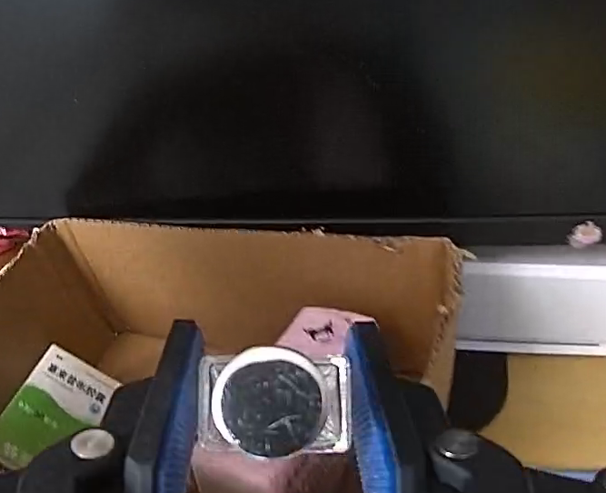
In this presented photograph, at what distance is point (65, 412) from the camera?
26.4 centimetres

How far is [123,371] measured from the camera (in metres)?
0.349

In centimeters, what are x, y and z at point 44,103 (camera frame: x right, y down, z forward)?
(-13.3, -7.2, 26.0)

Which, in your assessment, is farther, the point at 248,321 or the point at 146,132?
the point at 248,321

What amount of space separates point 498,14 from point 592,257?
0.152 metres

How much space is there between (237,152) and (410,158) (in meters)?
0.080

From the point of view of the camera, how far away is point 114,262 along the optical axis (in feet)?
1.055

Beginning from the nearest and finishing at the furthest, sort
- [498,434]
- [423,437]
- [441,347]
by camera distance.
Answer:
[423,437] → [441,347] → [498,434]

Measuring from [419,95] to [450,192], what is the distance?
0.053m

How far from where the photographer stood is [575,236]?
251 millimetres

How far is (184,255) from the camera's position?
0.298 meters

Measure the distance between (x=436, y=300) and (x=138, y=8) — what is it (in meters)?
0.191

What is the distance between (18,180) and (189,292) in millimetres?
125

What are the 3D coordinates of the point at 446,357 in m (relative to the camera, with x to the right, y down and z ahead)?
(0.057, 0.044, 0.214)

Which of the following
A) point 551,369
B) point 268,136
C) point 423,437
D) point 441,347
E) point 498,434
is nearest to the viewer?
point 423,437

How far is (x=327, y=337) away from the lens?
253mm

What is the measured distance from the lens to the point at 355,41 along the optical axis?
0.685 ft

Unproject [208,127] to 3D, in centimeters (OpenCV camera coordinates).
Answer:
(-4.4, -5.5, 25.3)

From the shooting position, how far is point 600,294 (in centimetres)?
27.3

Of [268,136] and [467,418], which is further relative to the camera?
[467,418]

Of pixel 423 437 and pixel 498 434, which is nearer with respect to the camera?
pixel 423 437

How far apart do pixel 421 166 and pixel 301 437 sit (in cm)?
16.3

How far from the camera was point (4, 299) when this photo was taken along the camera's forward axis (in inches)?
11.21
